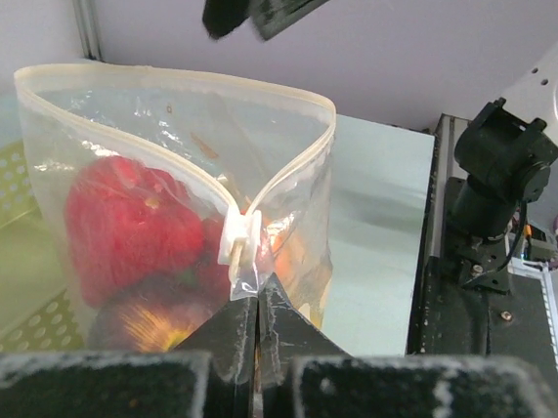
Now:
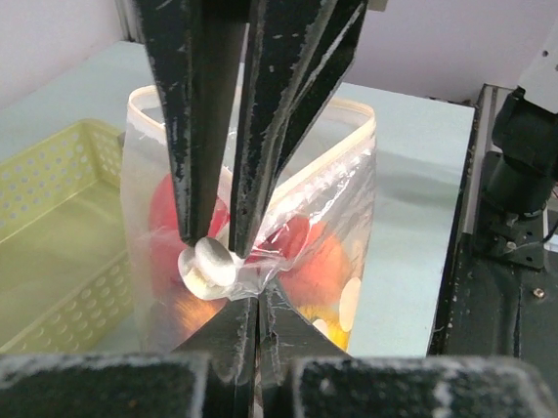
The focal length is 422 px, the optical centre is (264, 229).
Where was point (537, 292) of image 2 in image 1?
[505, 315]
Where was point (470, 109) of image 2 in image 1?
[430, 137]
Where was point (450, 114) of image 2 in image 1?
[410, 141]
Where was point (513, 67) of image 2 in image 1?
[468, 98]
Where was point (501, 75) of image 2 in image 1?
[457, 105]
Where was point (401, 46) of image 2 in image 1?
[362, 74]
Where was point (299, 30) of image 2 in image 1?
moved
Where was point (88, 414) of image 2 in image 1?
on the gripper
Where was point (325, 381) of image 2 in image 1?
on the gripper
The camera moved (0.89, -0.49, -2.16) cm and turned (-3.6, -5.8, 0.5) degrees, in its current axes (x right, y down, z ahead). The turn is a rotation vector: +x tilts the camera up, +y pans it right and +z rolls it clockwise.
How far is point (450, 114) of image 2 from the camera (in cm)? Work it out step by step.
Match in image 1: (410, 141)
Lens distortion: small
With the camera's turn undone = (410, 141) rotated by (3.6, 5.8, -0.5) degrees = (462, 107)
Parallax in x = 462 - 450 = 12 px
Pixels from centre = 462 - 264 = 198 px
Depth = (focal length * move right - pixels from centre * move ahead) / parallax = (422 * 0.89 - 198 * (-2.16)) / 12 = (375.58 - (-427.68)) / 12 = 803.26 / 12 = 66.9 cm
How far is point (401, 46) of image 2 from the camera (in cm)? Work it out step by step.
Match in image 1: (362, 74)
Lens distortion: small
With the camera's turn undone = (362, 74) rotated by (3.6, 5.8, -0.5) degrees = (410, 37)
Parallax in x = 410 - 401 = 9 px, too small to triangulate
Estimated depth ≈ 73.0 cm
